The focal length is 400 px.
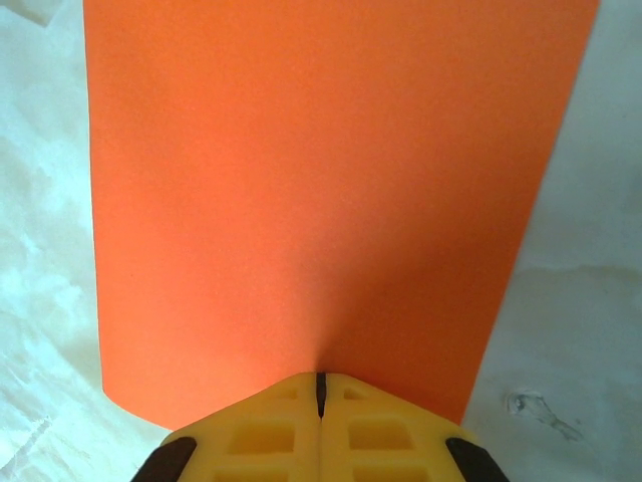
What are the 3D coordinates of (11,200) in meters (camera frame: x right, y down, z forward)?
(-0.097, -0.014, 0.123)

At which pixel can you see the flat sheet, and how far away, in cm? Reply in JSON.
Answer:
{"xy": [302, 181], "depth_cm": 7.9}

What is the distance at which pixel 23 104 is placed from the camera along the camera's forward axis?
0.350ft

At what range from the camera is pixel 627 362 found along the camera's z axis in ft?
0.215

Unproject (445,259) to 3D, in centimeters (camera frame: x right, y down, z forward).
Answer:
(2.3, 0.3, 7.3)

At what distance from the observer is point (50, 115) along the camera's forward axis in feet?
0.341

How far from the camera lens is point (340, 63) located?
69mm

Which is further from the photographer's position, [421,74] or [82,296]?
[82,296]

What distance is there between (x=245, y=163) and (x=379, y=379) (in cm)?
5.5

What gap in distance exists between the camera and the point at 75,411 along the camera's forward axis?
5.80 inches

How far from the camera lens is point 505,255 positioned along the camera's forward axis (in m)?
0.068

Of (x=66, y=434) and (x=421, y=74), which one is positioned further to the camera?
(x=66, y=434)

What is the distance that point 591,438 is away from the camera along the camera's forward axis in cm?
7.2

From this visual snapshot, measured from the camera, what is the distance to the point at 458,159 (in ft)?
0.218

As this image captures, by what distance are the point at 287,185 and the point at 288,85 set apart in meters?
0.019

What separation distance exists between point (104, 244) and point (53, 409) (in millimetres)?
90

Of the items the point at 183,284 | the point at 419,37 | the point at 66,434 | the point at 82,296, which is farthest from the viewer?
the point at 66,434

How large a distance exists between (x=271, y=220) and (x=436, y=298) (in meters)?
0.038
